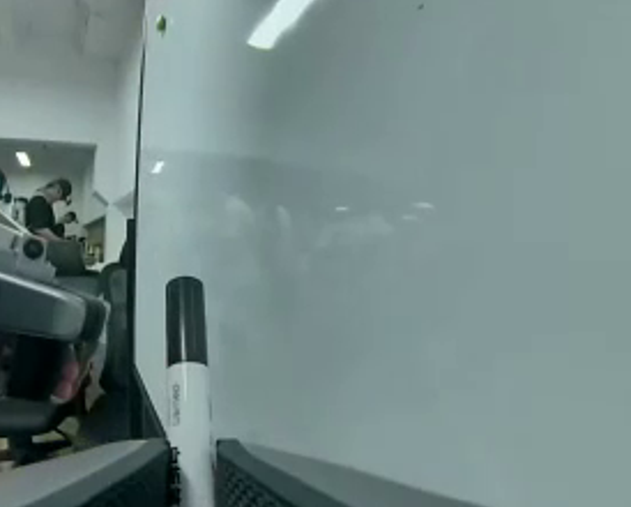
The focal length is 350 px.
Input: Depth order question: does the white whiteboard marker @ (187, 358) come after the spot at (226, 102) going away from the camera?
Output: No
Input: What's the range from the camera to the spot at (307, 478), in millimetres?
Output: 81 millimetres
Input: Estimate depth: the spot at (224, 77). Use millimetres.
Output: 313 millimetres
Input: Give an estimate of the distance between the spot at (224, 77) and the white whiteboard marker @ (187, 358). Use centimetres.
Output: 29.1 centimetres
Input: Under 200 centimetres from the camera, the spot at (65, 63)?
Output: No
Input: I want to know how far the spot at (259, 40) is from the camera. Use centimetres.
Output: 25.7 centimetres
